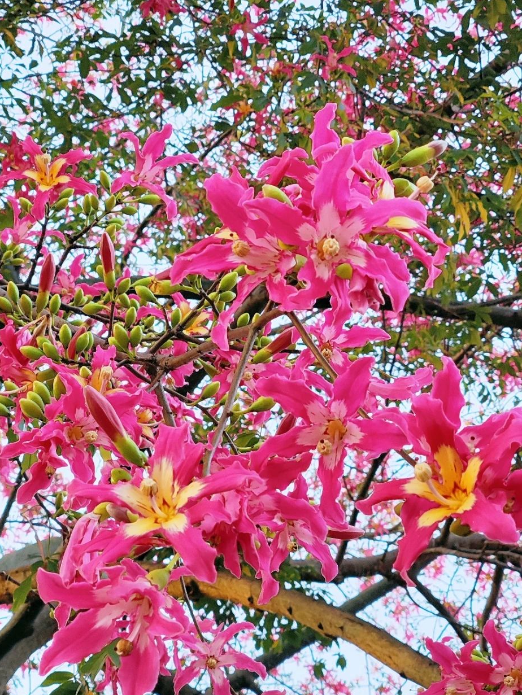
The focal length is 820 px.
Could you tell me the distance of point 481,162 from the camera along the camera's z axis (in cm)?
257

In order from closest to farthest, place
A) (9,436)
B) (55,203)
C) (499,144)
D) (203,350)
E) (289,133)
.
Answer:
(203,350) < (55,203) < (9,436) < (499,144) < (289,133)

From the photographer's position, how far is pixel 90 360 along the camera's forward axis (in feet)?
3.17

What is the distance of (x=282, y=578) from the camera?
232 cm

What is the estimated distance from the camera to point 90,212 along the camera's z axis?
1.16 metres

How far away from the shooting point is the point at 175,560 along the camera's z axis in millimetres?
651

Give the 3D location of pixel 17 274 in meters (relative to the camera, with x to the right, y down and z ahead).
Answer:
(-0.71, -0.21, 2.37)

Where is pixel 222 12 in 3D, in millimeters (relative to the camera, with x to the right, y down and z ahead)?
(-123, -1066, 2649)

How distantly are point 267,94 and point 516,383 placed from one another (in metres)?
2.30

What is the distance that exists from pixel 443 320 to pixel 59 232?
1.92 metres

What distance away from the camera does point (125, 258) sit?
291 cm

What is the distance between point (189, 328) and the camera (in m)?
1.05

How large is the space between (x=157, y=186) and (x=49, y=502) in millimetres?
635

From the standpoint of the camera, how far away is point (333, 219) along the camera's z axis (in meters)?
0.69

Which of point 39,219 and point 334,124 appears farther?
point 334,124

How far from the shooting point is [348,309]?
2.37ft

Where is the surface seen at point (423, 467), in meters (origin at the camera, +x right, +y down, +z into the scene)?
(0.13, 0.09, 0.64)

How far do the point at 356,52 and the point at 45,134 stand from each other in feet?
3.38

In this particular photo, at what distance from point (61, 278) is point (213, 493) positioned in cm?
82

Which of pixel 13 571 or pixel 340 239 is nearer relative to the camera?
pixel 340 239

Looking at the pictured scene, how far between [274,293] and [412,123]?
193cm

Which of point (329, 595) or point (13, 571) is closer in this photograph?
point (13, 571)

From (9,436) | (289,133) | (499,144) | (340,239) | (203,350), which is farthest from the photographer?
(289,133)
